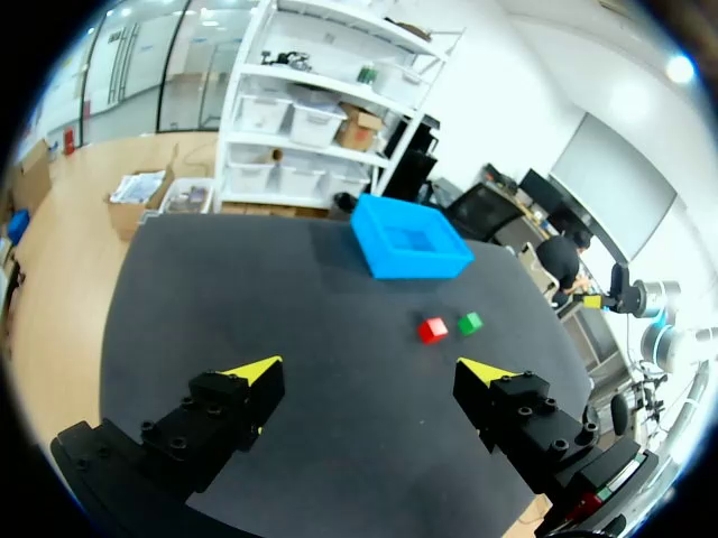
| the red cube at 432,330 distance from viewpoint | 346 mm |
| pixel 364,471 depth estimate | 193 mm |
| pixel 432,462 distance to camera | 225 mm |
| distance camera to pixel 378,413 | 252 mm |
| camera-to-pixel 379,386 distance | 278 mm |
